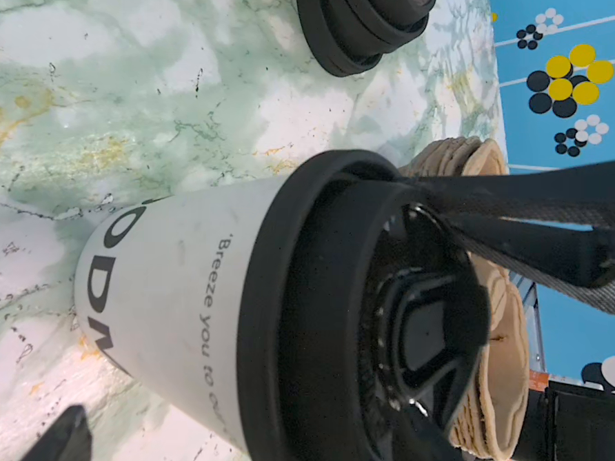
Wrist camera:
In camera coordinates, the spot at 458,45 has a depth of fifty-two centimetres.
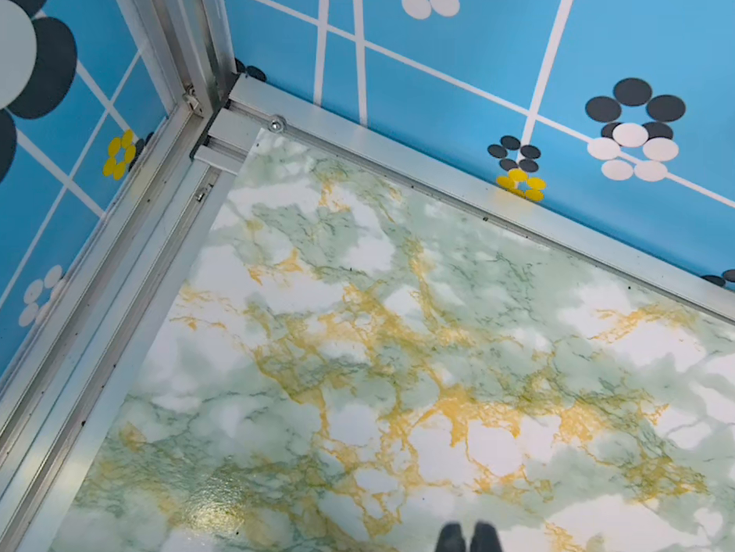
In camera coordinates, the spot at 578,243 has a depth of thirty-seven centimetres.
